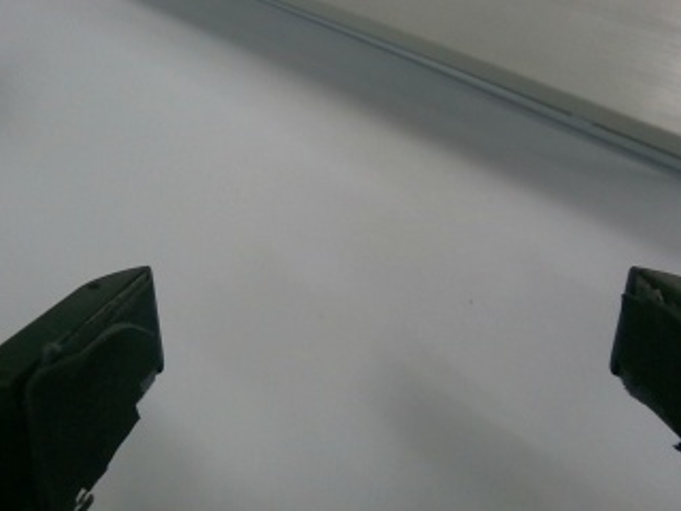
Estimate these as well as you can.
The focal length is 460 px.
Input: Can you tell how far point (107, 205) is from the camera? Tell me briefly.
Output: Along the camera's viewing axis, point (107, 205) is 20.9 cm out.
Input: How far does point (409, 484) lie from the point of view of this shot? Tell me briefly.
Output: Relative to the camera, point (409, 484) sits at a depth of 14.0 cm.
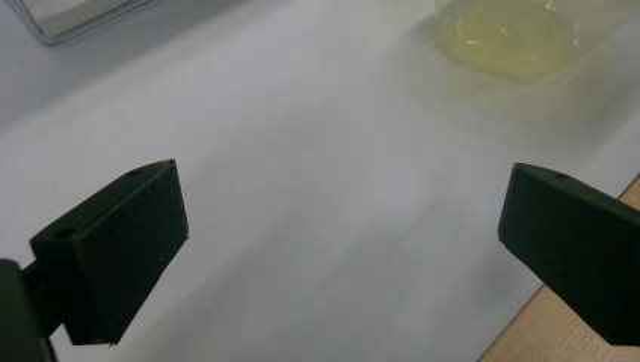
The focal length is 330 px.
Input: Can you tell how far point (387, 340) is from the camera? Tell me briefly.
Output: Along the camera's viewing axis, point (387, 340) is 10.9 cm out.
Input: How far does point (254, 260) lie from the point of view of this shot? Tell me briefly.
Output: Relative to the camera, point (254, 260) sits at a depth of 12.3 cm.
